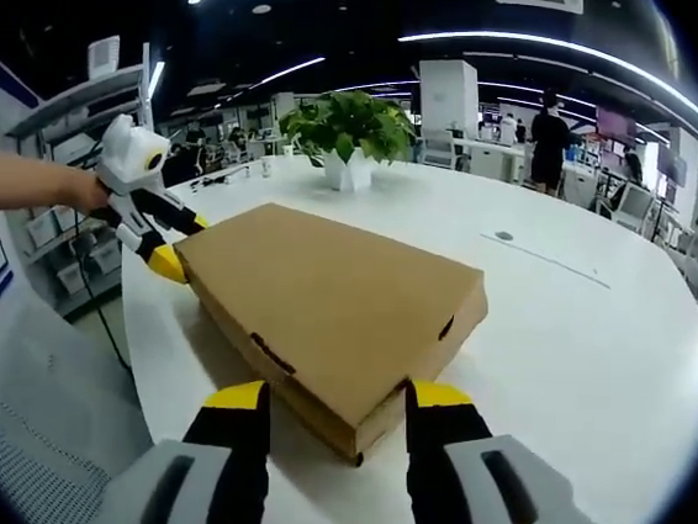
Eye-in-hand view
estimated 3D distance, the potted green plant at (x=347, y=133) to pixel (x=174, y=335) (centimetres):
58.2
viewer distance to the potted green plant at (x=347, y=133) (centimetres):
60.4
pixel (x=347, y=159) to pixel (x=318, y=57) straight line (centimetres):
545.7
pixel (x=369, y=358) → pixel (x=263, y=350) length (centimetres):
5.7
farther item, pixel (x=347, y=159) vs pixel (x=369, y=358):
pixel (x=347, y=159)
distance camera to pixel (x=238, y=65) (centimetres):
390.6
